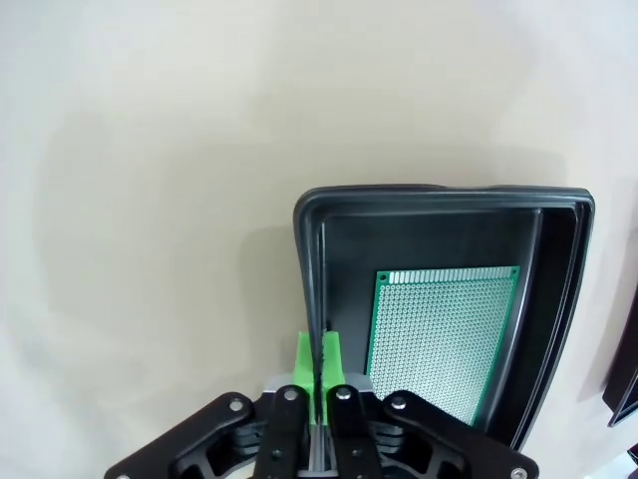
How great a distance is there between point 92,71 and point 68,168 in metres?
0.043

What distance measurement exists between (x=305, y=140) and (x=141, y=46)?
0.080 m

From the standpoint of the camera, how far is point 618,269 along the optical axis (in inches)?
7.43

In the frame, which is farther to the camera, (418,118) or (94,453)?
(94,453)

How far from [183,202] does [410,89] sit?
0.105m

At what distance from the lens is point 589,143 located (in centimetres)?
15.6

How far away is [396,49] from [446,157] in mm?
52

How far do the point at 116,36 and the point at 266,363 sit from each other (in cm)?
16.5

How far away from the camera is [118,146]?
0.422ft

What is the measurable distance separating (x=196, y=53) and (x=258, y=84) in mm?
29

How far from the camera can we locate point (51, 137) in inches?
4.79

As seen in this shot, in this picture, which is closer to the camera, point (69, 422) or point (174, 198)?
point (174, 198)

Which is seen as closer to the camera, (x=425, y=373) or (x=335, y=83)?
(x=335, y=83)

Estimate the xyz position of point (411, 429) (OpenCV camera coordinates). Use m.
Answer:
(0.026, 0.052, 0.090)

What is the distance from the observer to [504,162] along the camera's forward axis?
153 mm

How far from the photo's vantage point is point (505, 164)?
15.3 cm

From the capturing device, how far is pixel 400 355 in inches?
6.53

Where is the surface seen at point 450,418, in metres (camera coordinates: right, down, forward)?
(0.038, 0.050, 0.090)

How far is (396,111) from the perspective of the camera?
0.140 metres

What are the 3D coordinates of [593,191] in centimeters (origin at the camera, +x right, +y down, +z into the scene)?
(16.1, -3.1, 16.6)

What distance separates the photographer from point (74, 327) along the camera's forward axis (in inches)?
5.87
